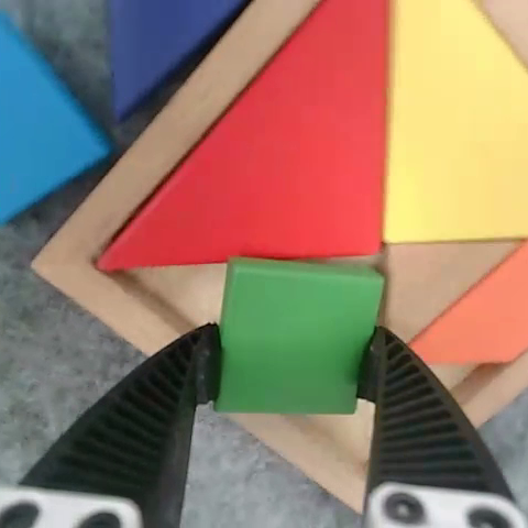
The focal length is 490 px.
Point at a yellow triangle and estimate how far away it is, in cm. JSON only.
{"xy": [474, 144], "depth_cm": 12.2}
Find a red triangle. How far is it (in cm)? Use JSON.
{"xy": [276, 165], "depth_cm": 11.8}
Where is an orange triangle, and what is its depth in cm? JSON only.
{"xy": [524, 303], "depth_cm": 13.8}
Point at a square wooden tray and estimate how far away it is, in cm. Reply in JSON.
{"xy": [123, 298], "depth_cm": 12.6}
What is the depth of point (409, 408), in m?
0.098
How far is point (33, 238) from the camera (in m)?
0.128
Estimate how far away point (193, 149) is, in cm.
11.7
